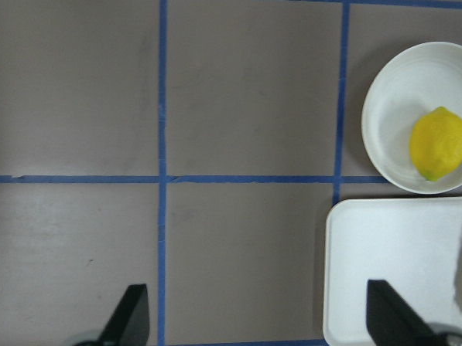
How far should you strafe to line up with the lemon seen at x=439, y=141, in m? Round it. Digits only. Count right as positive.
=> 0.25
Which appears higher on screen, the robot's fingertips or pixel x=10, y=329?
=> the robot's fingertips
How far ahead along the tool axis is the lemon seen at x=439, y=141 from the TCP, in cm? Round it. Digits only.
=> 29
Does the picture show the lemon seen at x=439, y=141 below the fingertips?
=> no
